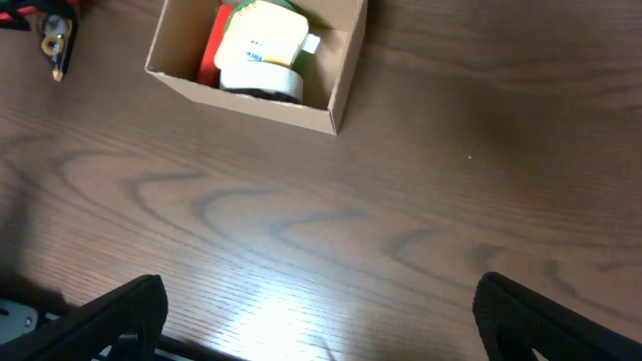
alignment move for the box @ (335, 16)? (in inches) Digits only. Positive means right and up.
[0.7, 3.4]

If the end effector travels 32 in straight along where it's pointed, does it stop short of the box? (yes/no)
no

